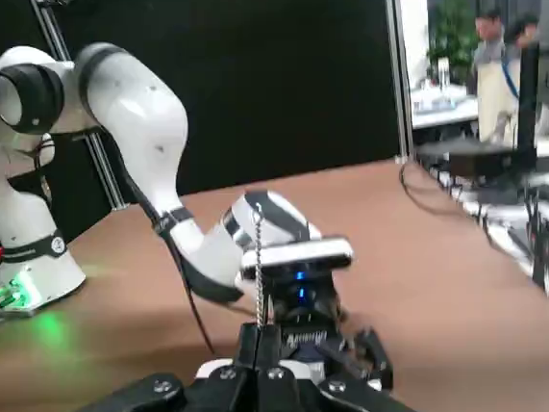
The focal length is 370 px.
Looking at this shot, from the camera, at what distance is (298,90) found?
1.354 metres

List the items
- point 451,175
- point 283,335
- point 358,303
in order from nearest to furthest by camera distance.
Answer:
point 283,335 → point 358,303 → point 451,175

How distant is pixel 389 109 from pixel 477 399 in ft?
3.624

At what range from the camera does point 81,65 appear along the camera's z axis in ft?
1.713

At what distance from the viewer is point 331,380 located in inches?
4.13

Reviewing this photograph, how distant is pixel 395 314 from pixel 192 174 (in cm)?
110.3

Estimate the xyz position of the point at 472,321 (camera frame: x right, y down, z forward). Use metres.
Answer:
(0.294, 0.171, 0.540)

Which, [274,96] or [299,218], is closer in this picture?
[299,218]

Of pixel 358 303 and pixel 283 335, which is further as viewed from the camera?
pixel 358 303

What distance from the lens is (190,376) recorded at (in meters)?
0.559

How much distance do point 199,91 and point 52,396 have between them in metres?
1.087

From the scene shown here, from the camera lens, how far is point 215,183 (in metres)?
1.515

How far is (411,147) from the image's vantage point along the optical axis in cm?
137.9

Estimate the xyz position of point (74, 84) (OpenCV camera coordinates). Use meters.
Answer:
(-0.285, -0.174, 0.537)

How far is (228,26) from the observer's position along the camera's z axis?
4.269ft

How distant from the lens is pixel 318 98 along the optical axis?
1.356 m

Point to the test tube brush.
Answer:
(258, 259)

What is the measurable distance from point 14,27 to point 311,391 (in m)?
1.547
